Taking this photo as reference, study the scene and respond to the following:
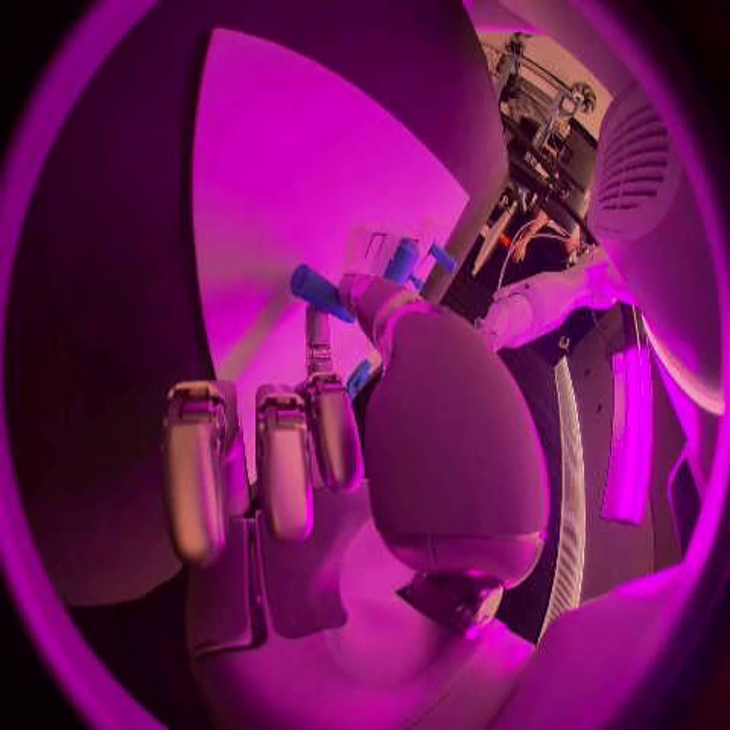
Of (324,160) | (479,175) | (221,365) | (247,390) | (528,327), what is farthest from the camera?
(528,327)

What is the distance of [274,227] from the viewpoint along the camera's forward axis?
9.3 centimetres

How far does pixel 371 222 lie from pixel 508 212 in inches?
64.24

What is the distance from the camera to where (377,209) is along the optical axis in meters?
0.145

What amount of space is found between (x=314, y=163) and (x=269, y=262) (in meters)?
0.050

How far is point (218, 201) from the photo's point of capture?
0.206 ft

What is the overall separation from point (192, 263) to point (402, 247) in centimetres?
15.9

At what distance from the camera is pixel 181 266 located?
0.221 feet

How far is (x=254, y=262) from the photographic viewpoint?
0.096 metres

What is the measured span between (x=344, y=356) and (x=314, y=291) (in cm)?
16.8

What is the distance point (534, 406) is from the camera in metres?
1.475

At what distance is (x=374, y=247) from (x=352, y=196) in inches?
1.76

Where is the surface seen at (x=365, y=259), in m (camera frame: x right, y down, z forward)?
(0.005, -0.073, 0.168)

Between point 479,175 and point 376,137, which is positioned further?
point 479,175

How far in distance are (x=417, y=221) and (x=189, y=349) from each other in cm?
23.2

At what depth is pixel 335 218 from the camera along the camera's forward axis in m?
0.121

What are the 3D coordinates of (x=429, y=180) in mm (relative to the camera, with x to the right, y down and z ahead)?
(72, -151, 170)

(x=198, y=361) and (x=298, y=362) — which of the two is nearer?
(x=198, y=361)

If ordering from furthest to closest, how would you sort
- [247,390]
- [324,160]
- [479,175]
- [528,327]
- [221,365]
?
[528,327] → [479,175] → [247,390] → [221,365] → [324,160]

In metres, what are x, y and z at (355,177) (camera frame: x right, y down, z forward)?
(-0.003, -0.095, 0.109)

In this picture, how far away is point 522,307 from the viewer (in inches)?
14.81

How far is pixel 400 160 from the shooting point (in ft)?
0.412
